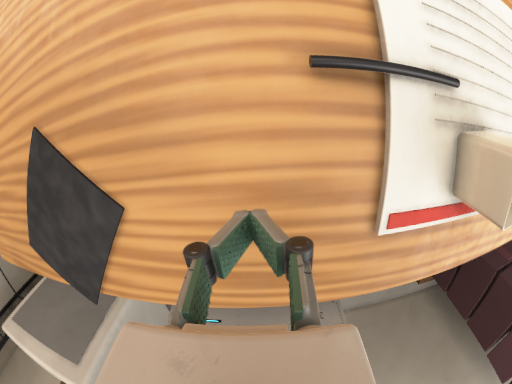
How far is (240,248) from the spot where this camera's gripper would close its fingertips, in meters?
0.02

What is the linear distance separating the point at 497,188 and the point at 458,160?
7.0 centimetres

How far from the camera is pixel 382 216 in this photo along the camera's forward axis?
22.0 cm

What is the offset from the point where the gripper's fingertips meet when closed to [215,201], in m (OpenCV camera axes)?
(-0.041, -0.017, 0.075)

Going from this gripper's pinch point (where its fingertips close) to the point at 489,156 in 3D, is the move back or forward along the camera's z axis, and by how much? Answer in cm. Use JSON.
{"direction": "back", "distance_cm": 2.8}

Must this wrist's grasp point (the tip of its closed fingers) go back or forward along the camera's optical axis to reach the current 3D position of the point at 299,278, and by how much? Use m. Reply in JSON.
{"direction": "back", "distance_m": 0.067}

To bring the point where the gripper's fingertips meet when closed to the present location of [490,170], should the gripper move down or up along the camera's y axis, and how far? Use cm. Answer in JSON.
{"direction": "up", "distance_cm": 5.0}

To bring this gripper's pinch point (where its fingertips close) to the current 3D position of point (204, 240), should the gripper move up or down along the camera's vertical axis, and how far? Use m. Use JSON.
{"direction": "down", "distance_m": 0.032}

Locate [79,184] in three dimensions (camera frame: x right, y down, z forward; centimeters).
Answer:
(-24.0, -1.0, 22.1)

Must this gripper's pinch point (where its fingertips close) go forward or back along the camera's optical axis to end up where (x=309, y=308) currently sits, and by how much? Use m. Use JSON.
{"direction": "back", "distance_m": 0.078}

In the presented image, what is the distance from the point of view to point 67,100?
0.606 feet

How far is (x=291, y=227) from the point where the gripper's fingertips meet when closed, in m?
0.10

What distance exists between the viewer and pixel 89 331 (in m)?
0.71

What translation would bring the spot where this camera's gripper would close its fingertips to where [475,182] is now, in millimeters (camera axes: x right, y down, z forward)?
(260, -38, 0)

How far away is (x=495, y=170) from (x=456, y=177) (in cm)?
6.9

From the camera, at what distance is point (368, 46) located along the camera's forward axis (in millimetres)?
163

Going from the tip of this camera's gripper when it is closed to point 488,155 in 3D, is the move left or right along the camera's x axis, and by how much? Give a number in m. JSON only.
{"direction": "right", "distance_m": 0.253}

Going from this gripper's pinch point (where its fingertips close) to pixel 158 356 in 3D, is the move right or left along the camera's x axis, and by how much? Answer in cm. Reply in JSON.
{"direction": "left", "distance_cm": 2.4}

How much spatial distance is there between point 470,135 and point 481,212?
0.09 metres

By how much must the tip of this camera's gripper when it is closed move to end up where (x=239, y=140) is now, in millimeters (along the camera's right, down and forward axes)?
(-13, -78, 50)
